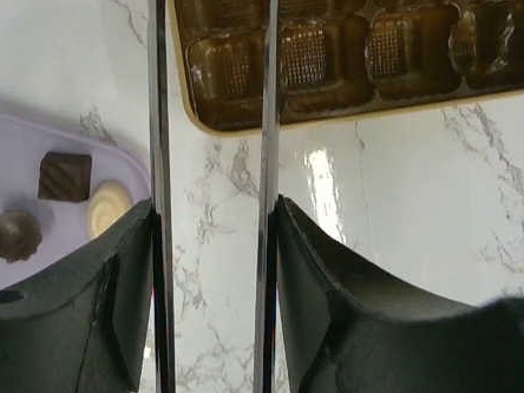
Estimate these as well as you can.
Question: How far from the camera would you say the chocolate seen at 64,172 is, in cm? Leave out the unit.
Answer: 25.6

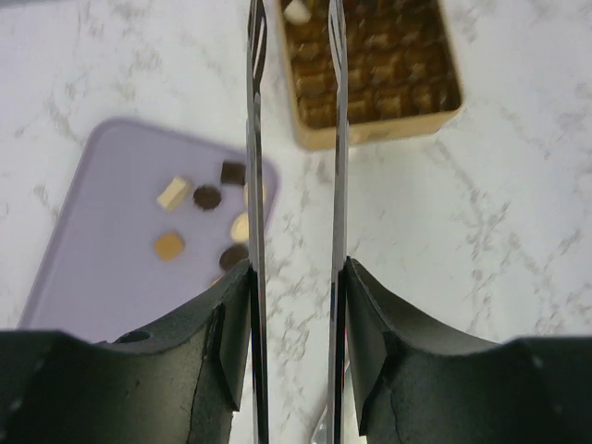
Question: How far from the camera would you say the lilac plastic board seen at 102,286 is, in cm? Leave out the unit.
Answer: 39.2

